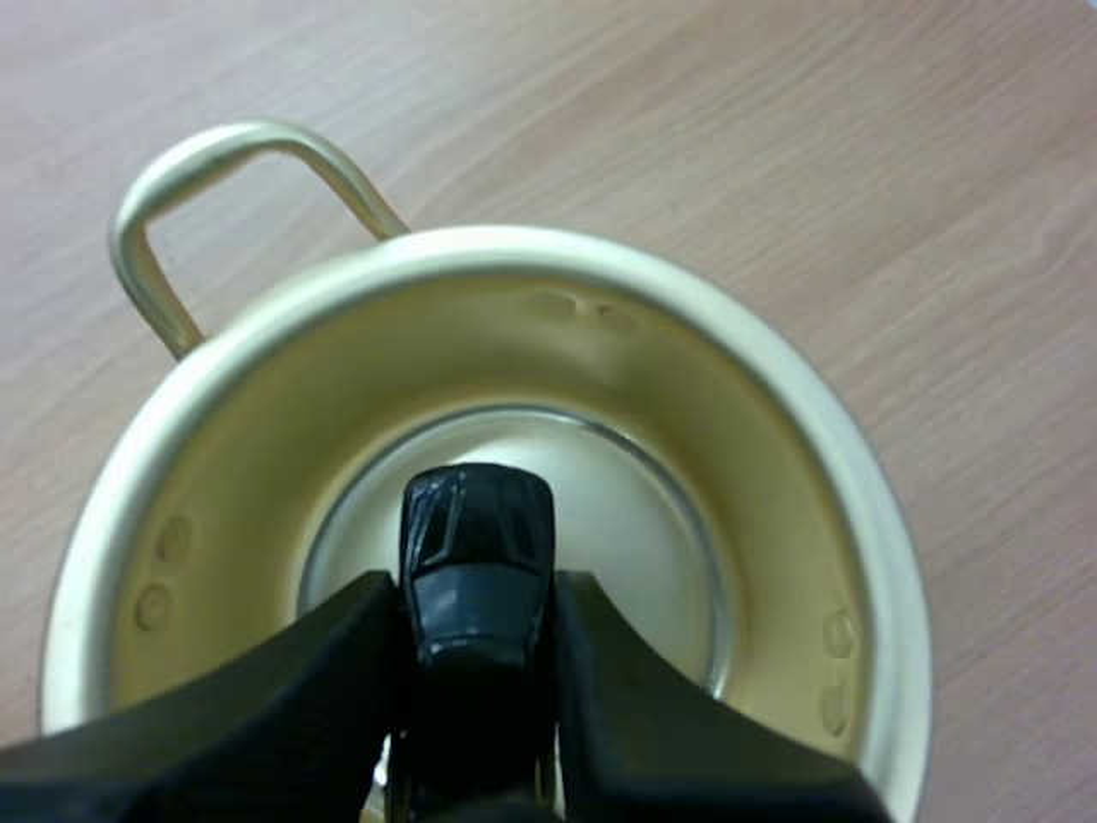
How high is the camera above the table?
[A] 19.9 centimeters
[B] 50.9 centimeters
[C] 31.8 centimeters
A
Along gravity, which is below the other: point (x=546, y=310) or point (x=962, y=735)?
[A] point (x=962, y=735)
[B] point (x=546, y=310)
A
